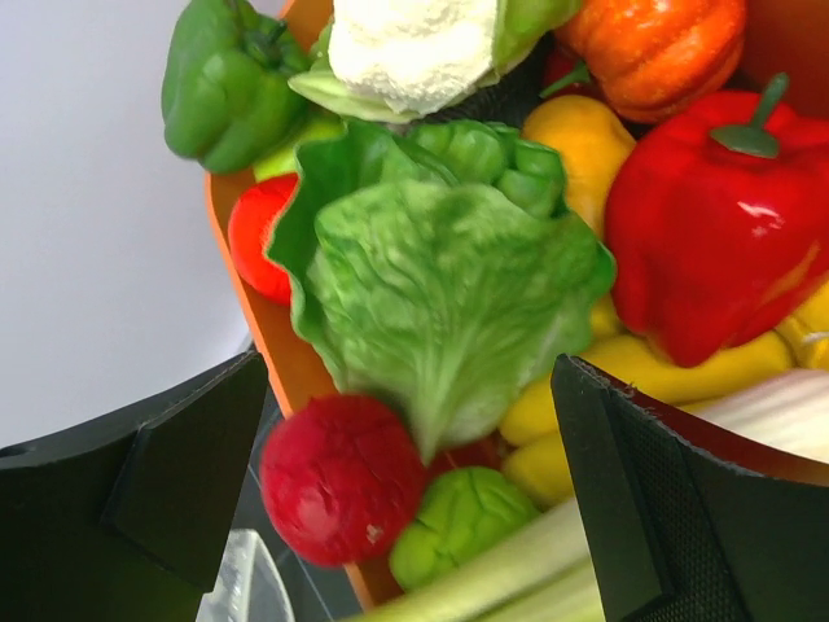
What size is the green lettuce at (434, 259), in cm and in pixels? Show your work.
True size ~ 13.9 cm
Endpoints: (362, 123), (511, 402)
Size in the image = sqrt((511 - 362)**2 + (402 - 123)**2) = 316 px
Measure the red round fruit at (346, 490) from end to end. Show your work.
True size ~ 6.4 cm
Endpoints: (305, 408), (379, 555)
Size in the image = sqrt((379 - 305)**2 + (555 - 408)**2) = 165 px
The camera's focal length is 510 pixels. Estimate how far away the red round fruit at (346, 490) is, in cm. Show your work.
Distance = focal length * true size / size in the image = 510 * 6.4 / 165 = 19.8 cm
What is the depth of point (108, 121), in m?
0.348
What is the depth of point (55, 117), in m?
0.330
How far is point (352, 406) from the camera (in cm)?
20.5
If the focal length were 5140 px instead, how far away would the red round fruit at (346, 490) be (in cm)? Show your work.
Distance = focal length * true size / size in the image = 5140 * 6.4 / 165 = 199.4 cm
